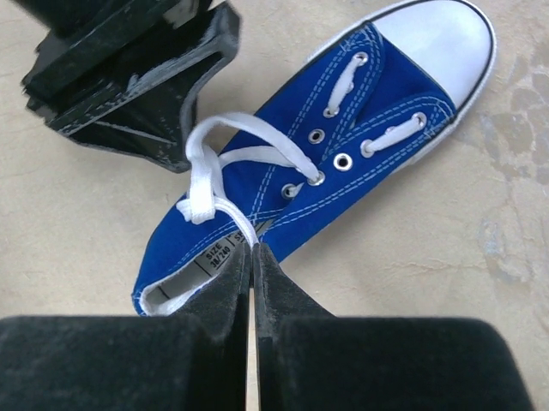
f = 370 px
Estimate the camera's range to point (164, 309). A rough figure will do.
Answer:
178 mm
How far away from the viewer does point (367, 295) sit? A rough figure will do.
Answer:
244 mm
Point (11, 127) and point (159, 271): which of them is farther from the lens?
Answer:
point (11, 127)
